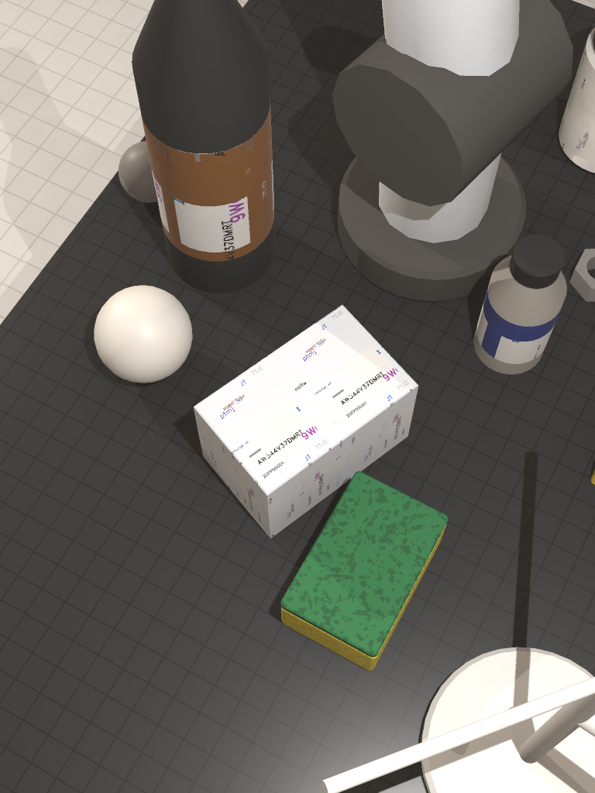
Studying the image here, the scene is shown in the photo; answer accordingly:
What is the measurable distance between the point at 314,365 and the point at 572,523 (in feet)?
0.627

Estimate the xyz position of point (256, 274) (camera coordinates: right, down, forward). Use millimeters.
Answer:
(-28, -84, 762)

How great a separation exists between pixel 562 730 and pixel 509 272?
27.1 cm

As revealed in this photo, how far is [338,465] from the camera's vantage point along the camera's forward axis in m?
0.666

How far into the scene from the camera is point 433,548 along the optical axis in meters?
0.647

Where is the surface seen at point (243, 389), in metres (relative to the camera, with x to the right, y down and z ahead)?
(-0.032, -0.004, 0.650)

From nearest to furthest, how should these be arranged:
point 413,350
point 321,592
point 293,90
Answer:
point 321,592
point 413,350
point 293,90

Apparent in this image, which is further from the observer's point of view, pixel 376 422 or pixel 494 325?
pixel 494 325

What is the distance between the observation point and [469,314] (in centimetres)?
75.8

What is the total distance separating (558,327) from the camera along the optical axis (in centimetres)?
75.3

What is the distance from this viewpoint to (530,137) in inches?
32.54

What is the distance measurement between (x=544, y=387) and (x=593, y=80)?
0.682 ft

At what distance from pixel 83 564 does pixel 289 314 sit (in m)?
0.218

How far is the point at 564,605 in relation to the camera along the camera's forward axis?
0.667 metres

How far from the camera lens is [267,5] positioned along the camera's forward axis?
0.887m

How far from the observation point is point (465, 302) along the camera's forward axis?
0.763m

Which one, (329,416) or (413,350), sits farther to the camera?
(413,350)
